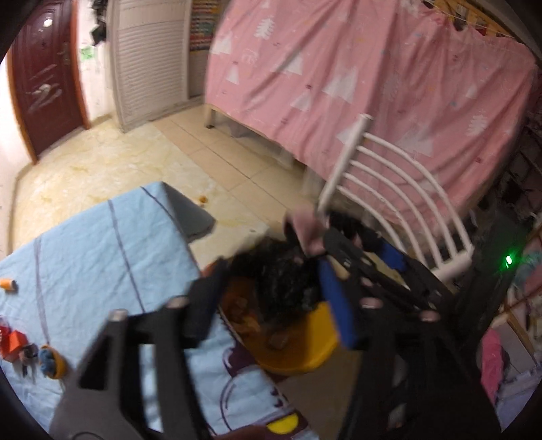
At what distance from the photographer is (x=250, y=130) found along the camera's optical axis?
5.554 ft

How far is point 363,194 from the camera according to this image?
43.42 inches

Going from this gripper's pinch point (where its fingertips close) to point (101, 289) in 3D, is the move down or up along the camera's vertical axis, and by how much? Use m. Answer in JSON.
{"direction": "down", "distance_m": 0.050}

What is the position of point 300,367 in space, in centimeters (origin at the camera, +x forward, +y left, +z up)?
(25.3, -4.1, -23.4)

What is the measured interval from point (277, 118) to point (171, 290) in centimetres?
126.2

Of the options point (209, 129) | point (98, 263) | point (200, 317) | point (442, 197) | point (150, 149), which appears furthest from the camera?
point (209, 129)

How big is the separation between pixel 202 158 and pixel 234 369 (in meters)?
1.515

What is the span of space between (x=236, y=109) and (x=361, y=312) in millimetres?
1578

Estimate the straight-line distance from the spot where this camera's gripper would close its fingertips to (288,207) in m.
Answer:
1.192

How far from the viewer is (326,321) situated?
376 millimetres

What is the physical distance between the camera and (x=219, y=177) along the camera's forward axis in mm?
1371

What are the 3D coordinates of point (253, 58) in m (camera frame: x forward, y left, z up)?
(1.105, 0.139, 1.033)

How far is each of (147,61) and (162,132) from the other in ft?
2.391

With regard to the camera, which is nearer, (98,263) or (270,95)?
(98,263)

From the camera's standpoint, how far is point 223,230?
1125 mm

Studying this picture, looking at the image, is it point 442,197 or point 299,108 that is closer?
point 442,197

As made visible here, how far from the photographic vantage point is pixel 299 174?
153.4 centimetres

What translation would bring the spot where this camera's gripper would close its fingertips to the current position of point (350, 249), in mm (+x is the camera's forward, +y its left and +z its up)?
(12, -55, 9)

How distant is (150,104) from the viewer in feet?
5.206

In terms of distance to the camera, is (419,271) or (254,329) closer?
(419,271)

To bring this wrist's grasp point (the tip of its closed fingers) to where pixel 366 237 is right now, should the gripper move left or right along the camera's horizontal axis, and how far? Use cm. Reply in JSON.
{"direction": "right", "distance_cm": 9.7}

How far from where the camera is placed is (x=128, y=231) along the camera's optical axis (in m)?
0.216

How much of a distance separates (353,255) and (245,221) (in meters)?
1.077

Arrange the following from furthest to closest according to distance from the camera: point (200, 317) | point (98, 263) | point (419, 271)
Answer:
point (98, 263), point (419, 271), point (200, 317)

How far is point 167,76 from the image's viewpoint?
1.509 m

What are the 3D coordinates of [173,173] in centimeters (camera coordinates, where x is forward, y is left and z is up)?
(132.0, 70.0, 28.2)

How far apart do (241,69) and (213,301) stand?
60.25 inches
